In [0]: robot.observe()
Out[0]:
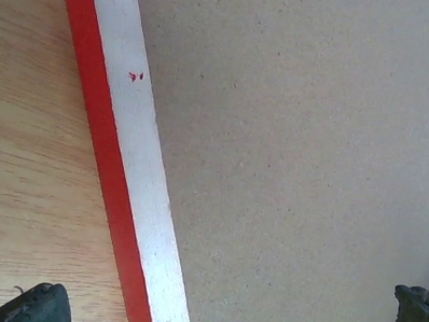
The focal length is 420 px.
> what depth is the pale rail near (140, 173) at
14.9 centimeters
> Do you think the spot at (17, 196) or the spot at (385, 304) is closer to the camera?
the spot at (17, 196)
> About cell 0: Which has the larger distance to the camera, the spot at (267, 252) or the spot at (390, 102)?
the spot at (390, 102)
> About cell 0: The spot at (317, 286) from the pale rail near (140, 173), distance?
13.6 centimeters
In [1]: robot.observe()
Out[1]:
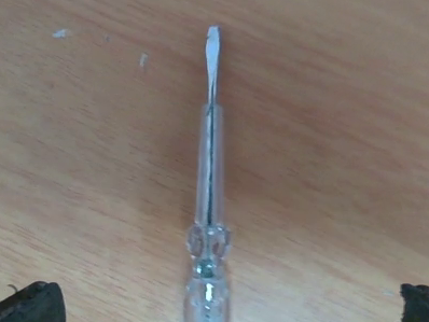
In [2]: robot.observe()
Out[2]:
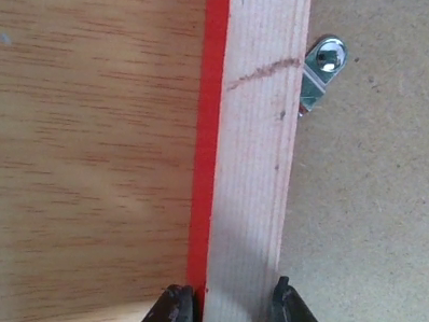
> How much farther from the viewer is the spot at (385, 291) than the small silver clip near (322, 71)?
2.1 centimeters
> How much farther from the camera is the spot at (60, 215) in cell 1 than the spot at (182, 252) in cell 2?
3.0 centimeters
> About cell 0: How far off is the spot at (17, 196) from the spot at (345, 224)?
18.0 centimeters
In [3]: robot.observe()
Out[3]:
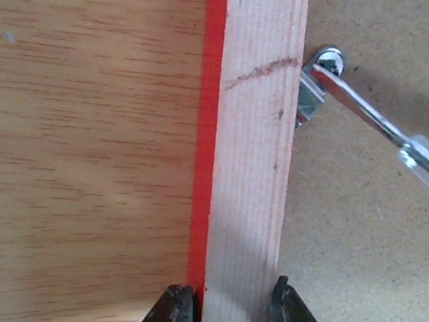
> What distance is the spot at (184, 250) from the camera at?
10.3 centimeters
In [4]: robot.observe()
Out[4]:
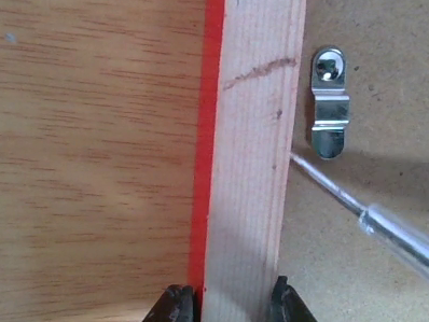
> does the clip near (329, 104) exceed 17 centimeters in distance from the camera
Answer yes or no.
no
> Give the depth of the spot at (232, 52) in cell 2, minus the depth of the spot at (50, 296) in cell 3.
-2.4 centimeters
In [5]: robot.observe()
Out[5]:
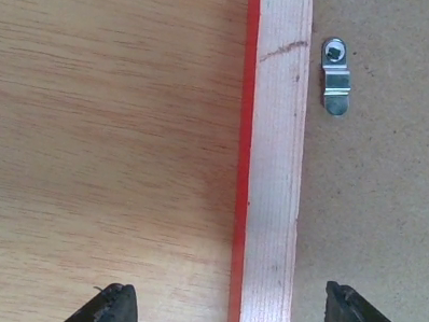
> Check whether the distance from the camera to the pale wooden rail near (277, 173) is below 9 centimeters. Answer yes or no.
no
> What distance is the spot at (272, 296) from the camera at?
12.4 centimeters
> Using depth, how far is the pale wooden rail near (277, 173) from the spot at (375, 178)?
3.9 centimeters
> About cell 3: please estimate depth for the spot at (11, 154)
9.0 centimeters
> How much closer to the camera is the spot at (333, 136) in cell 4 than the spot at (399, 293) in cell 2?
2.0 centimeters
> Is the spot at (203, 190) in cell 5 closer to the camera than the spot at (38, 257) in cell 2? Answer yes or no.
no
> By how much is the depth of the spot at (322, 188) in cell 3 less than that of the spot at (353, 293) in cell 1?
3.1 centimeters
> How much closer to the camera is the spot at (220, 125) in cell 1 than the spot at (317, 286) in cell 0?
10.6 centimeters
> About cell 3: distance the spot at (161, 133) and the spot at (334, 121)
3.9 centimeters
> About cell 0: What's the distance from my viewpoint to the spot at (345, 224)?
24.7 centimeters
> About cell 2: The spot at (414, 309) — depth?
11.4 centimeters
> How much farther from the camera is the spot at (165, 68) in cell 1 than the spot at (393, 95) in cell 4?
3.2 centimeters
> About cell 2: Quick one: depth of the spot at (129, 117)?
9.2 centimeters
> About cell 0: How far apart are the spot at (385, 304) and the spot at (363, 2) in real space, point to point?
19.8 centimeters
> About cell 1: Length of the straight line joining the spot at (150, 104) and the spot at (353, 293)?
8.6 centimeters
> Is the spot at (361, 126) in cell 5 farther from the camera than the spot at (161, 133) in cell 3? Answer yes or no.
yes
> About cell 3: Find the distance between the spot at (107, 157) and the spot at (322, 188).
5.0 centimeters
